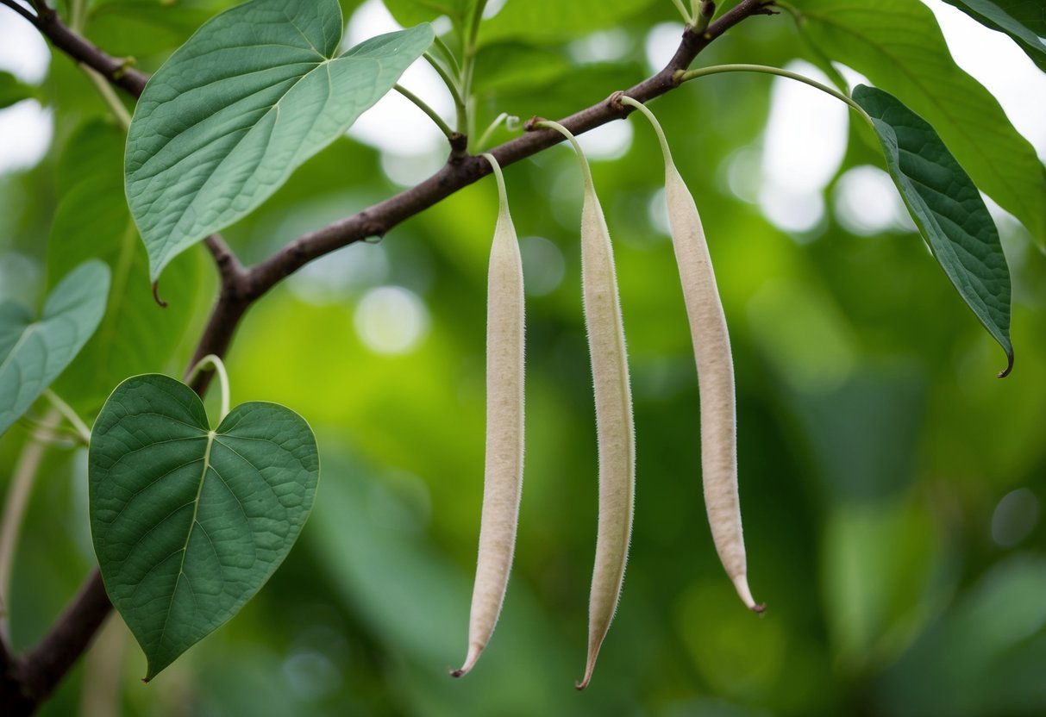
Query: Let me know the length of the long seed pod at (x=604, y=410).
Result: 19.2 cm
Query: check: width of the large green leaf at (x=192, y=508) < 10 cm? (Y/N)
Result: Y
